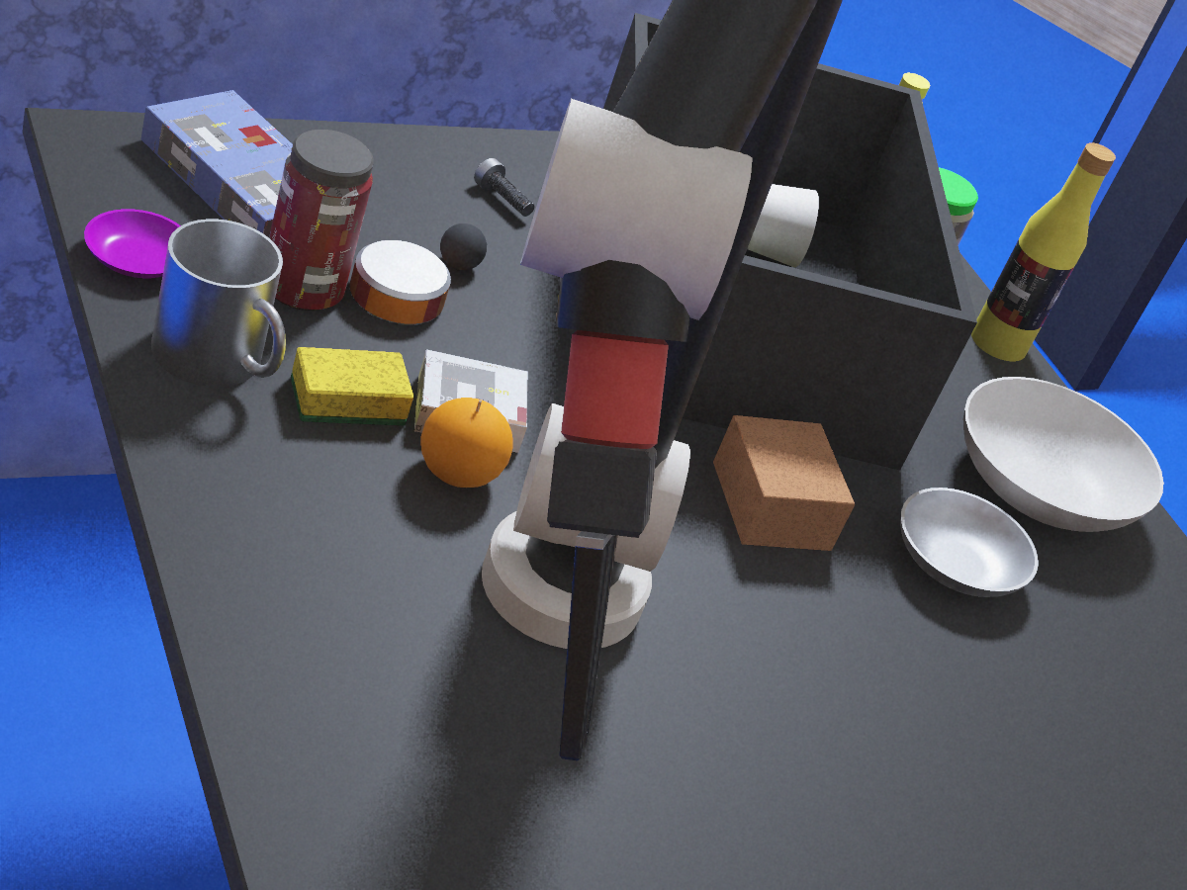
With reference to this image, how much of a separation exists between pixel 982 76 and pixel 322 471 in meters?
3.149

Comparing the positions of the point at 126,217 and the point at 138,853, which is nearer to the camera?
the point at 126,217

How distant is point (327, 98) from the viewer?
220.0cm

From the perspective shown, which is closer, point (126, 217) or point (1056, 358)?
point (126, 217)

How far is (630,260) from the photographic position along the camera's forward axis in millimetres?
999

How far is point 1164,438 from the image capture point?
3.308 meters

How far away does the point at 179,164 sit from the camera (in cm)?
167.8

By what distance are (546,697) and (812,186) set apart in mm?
791

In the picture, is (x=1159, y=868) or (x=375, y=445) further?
(x=375, y=445)

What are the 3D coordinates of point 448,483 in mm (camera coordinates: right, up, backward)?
(-114, -30, -1454)

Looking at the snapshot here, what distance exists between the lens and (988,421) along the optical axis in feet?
5.654

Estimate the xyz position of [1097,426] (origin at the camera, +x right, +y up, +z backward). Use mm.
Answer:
(474, 17, -1741)

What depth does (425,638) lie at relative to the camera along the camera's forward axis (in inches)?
52.72

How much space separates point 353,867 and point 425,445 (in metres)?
0.384

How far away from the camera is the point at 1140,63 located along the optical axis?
11.871ft

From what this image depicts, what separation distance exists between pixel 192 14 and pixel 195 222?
26.68 inches

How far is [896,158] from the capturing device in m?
1.847
